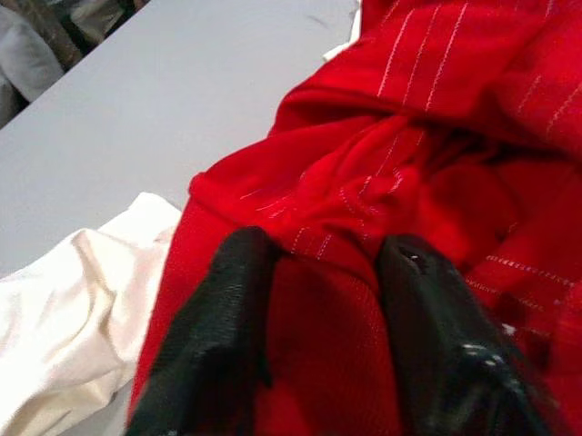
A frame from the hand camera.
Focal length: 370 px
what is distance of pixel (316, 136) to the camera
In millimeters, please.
118 millimeters, roughly.

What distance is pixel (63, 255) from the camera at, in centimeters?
That's 20.9 centimeters.

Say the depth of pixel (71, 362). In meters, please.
It's 0.178 meters away.

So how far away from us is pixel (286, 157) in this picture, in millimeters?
I'd say 121 millimeters.

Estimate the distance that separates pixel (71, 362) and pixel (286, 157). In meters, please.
My estimate is 0.149 meters.

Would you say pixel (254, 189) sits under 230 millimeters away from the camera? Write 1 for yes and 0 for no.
1

